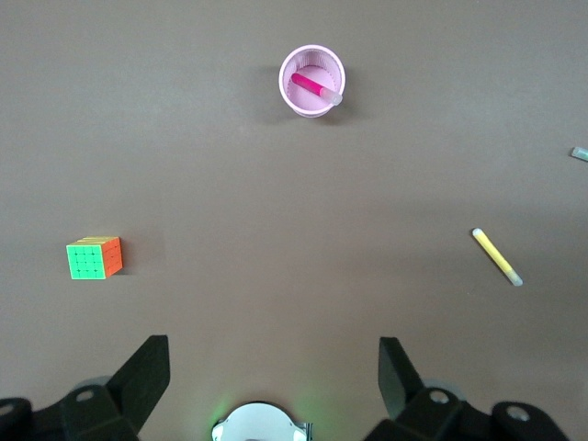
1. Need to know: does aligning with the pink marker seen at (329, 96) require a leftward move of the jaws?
Nope
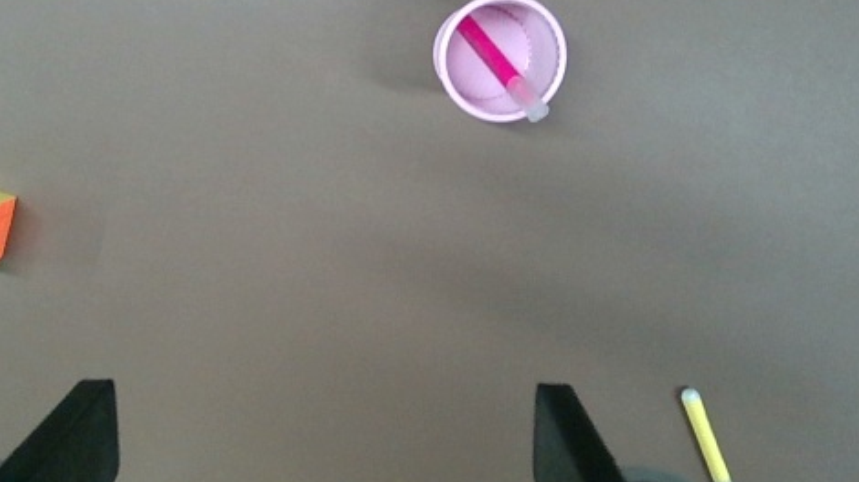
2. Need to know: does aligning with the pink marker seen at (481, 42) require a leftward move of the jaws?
Nope
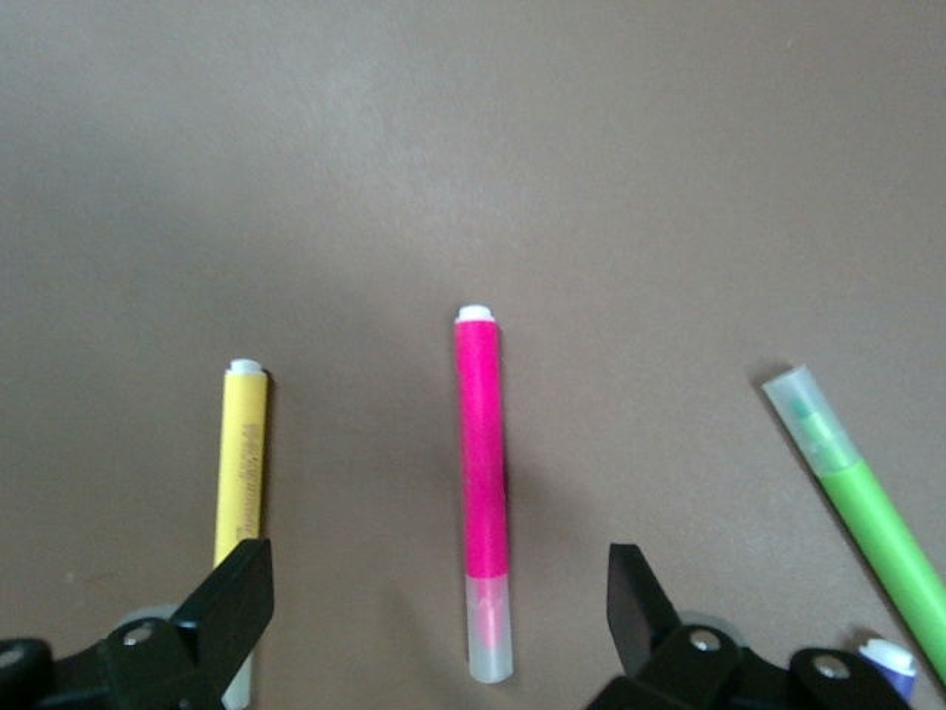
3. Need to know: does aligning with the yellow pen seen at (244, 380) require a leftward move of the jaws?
Yep
